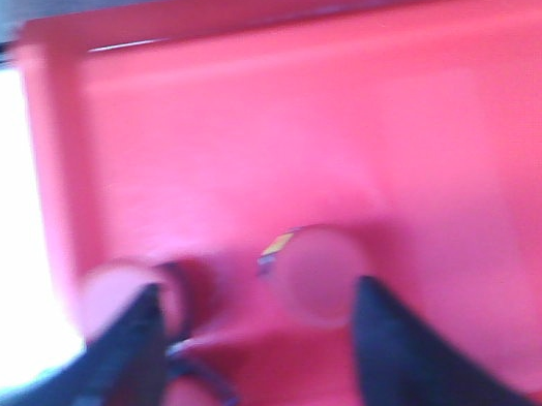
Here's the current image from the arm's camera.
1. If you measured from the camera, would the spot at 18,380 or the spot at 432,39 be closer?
Measured from the camera, the closer of the spot at 18,380 and the spot at 432,39 is the spot at 18,380.
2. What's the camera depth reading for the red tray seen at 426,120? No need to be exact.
In this image, the depth of the red tray seen at 426,120 is roughly 274 millimetres.
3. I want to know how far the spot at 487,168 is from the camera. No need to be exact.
From where the picture was taken, the spot at 487,168 is about 272 millimetres away.
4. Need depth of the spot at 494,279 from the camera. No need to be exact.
The estimated depth of the spot at 494,279 from the camera is 262 millimetres.
